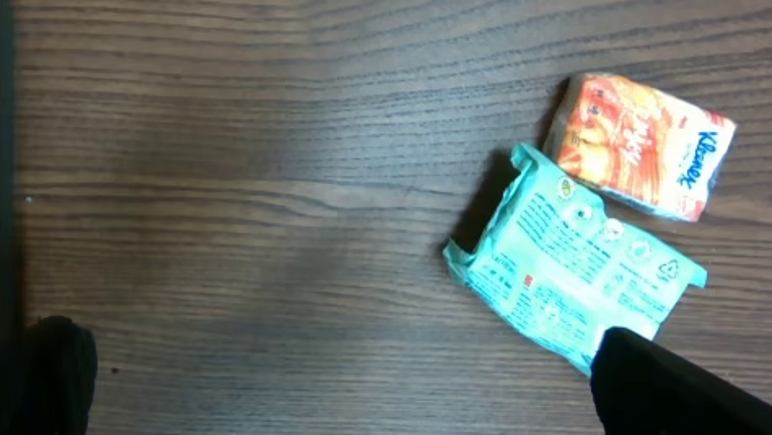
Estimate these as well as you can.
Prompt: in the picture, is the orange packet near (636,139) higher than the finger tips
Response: Yes.

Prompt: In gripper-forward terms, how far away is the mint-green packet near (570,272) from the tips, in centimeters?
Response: 13.2 cm.

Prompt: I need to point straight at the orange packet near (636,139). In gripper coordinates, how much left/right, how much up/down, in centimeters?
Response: Go 14.1 cm right and 2.7 cm down.

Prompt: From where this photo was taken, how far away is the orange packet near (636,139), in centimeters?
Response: Roughly 24.9 cm from the viewpoint.

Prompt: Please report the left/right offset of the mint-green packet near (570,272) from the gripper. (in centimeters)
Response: 11.1 cm right, roughly.

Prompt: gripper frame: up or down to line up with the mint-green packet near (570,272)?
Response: Move the gripper down.

